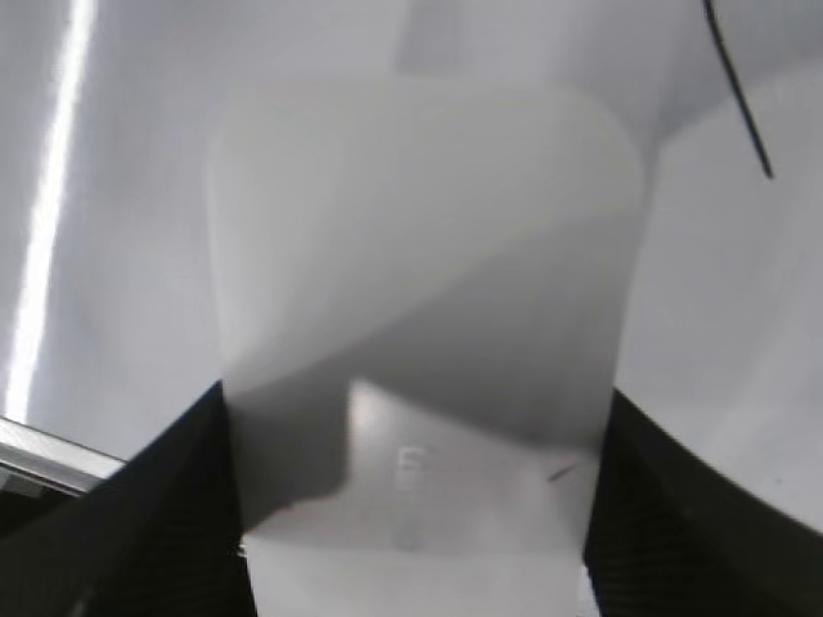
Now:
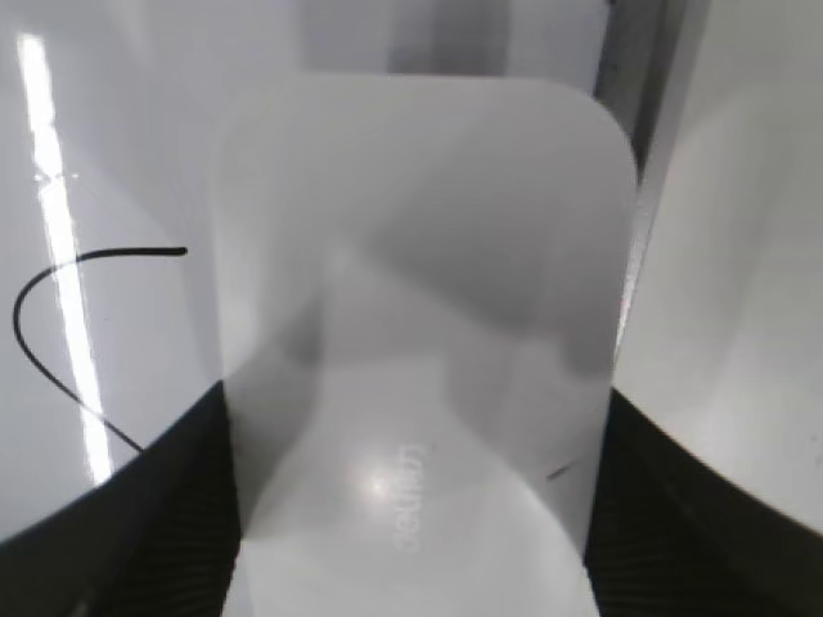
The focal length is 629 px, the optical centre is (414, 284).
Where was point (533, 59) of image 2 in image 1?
out of view
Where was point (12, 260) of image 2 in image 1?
out of view
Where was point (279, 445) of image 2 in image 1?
moved
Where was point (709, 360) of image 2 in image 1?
out of view
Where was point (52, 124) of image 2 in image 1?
out of view
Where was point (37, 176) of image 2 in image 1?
out of view
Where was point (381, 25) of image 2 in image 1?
out of view
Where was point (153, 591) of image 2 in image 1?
on the gripper
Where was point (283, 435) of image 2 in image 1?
moved
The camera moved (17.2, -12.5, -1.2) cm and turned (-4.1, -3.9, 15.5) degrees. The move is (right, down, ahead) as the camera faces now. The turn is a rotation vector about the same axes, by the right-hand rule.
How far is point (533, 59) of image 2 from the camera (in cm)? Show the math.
Same point in image 1: out of view, so can't triangulate
Depth ≈ 12.6 cm
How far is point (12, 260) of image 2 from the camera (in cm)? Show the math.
Same point in image 1: out of view, so can't triangulate
Depth ≈ 15.1 cm
